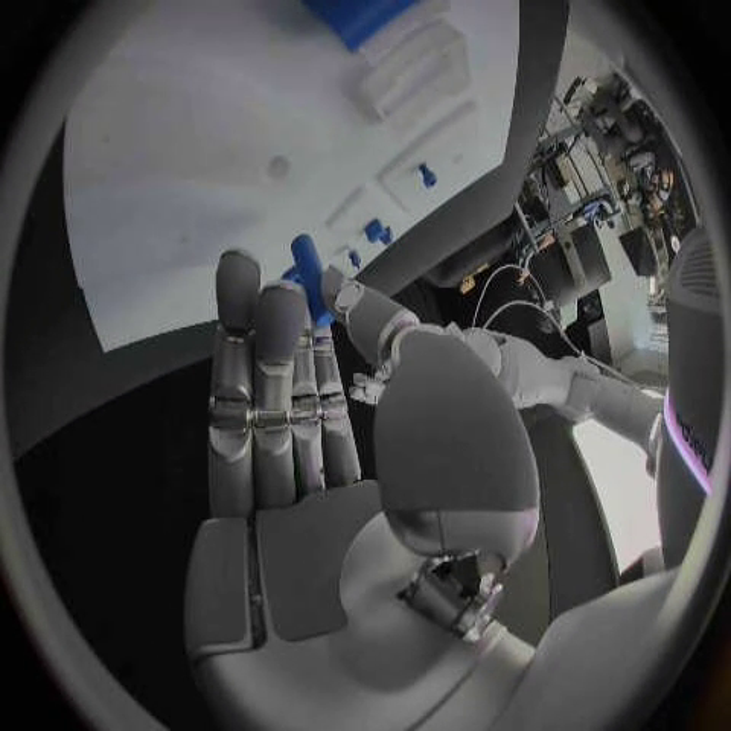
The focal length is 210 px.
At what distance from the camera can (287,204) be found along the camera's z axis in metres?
0.15

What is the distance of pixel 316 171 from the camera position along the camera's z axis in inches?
5.11

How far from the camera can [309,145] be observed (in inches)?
4.15

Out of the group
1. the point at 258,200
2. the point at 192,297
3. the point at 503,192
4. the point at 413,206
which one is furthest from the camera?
the point at 503,192

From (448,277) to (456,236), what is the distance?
100.3 cm

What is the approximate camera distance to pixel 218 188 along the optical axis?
0.09 metres

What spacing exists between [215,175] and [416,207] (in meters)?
0.25

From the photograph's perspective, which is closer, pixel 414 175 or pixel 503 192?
pixel 414 175

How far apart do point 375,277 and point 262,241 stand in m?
0.35

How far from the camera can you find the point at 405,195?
8.35 inches

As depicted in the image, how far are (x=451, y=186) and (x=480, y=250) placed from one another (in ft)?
4.08

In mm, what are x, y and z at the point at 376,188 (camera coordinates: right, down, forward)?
(18, -145, 180)

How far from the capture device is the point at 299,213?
164 millimetres

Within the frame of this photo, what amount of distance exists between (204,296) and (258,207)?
109 millimetres

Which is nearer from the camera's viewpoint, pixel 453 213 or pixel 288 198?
pixel 288 198

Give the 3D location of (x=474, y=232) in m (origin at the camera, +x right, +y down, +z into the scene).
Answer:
(0.338, -0.311, 0.497)

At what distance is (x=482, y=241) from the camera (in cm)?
113.6

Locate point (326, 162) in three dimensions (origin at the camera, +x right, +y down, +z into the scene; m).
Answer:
(-0.025, -0.124, 0.126)

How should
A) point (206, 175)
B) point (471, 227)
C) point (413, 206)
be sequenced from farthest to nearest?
1. point (471, 227)
2. point (413, 206)
3. point (206, 175)

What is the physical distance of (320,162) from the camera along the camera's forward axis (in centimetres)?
12.4

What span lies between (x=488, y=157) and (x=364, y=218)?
0.19 metres

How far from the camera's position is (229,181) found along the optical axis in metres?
0.09

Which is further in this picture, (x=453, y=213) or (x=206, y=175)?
(x=453, y=213)
